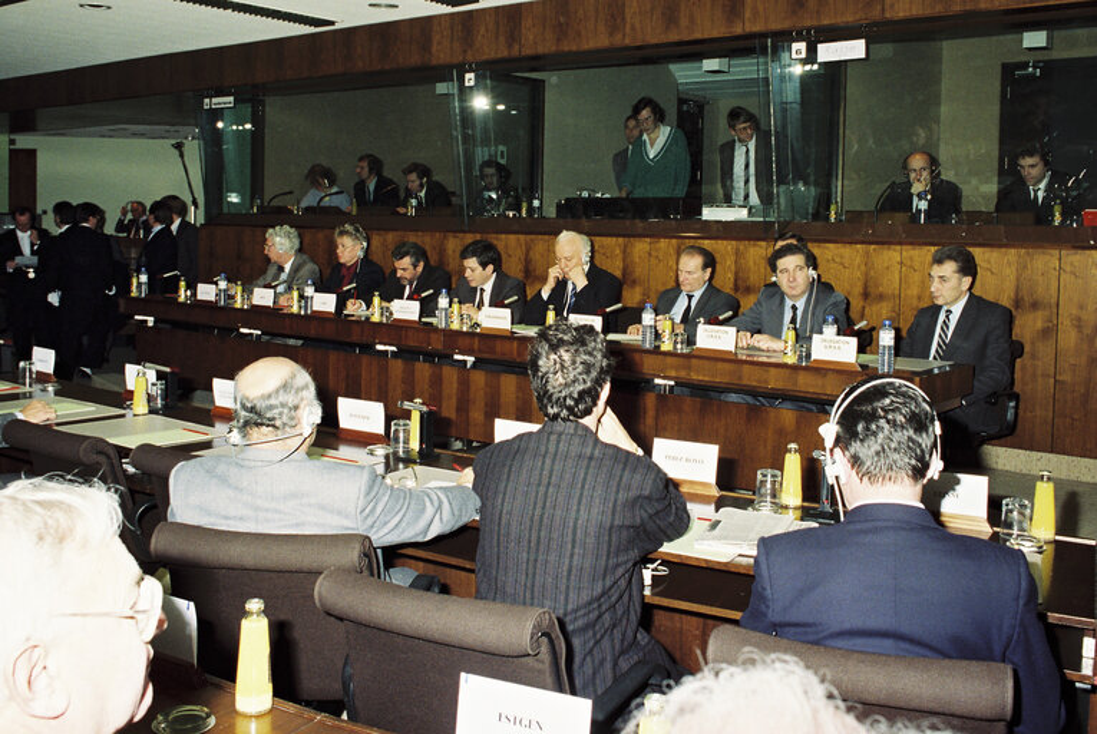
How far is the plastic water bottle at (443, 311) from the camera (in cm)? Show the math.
Edges: (444, 289), (441, 328)
True size ≈ 21.7 cm
Size in the image = sqrt((444 - 441)^2 + (328 - 289)^2) = 39 px
Focal length ≈ 1030 px
Depth = focal length * true size / size in the image = 1030 * 21.7 / 39 = 573.1 cm
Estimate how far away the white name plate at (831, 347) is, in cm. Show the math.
Edges: (811, 347), (857, 350)
True size ≈ 19.7 cm
Size in the image = sqrt((857 - 811)^2 + (350 - 347)^2) = 46 px
Depth = focal length * true size / size in the image = 1030 * 19.7 / 46 = 441.1 cm
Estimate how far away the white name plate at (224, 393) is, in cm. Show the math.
Edges: (223, 378), (223, 408)
True size ≈ 11.7 cm
Size in the image = 408 - 378 = 30 px
Depth = focal length * true size / size in the image = 1030 * 11.7 / 30 = 401.7 cm
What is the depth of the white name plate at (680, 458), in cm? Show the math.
Edges: (650, 456), (718, 464)
True size ≈ 19.6 cm
Size in the image = sqrt((718 - 650)^2 + (464 - 456)^2) = 68 px
Depth = focal length * true size / size in the image = 1030 * 19.6 / 68 = 296.9 cm
